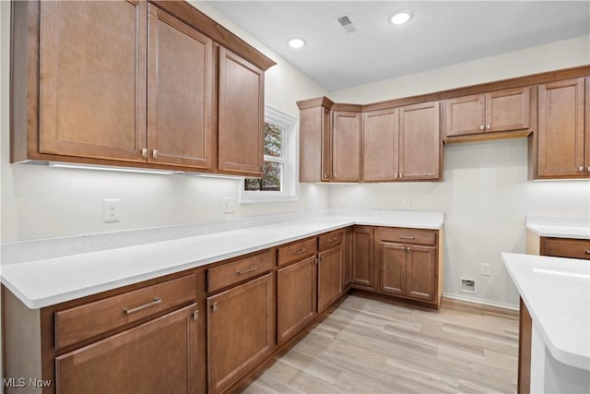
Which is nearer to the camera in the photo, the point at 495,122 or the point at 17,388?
the point at 17,388

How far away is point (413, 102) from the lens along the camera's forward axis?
3180 mm

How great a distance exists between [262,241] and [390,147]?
2.17 metres

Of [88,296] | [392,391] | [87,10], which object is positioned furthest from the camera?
[392,391]

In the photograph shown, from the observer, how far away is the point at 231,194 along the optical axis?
97.7 inches

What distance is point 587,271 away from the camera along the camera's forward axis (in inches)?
46.7

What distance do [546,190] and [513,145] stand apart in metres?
0.56

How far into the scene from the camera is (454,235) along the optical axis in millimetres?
3307

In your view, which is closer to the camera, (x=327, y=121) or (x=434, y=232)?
(x=434, y=232)

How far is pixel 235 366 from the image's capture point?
65.4 inches

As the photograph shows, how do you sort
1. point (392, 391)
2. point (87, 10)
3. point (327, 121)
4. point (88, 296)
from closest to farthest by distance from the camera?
point (88, 296), point (87, 10), point (392, 391), point (327, 121)

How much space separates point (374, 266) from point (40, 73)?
313 cm

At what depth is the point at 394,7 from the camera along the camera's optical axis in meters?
2.24

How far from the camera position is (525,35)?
2.64 metres

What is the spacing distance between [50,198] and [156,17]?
3.69 ft

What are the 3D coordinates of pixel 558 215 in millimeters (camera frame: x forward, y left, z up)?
(2770, -2640, -185)

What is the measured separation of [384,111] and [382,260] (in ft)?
5.86

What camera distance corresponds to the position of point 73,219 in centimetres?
149

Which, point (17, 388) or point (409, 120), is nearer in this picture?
point (17, 388)

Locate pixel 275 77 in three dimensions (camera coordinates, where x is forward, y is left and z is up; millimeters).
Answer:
(3004, 216, 1304)

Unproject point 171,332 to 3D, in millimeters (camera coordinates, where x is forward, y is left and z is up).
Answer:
(1312, 585, -644)

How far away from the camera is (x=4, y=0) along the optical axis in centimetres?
129

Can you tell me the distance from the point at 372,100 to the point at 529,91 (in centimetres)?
167
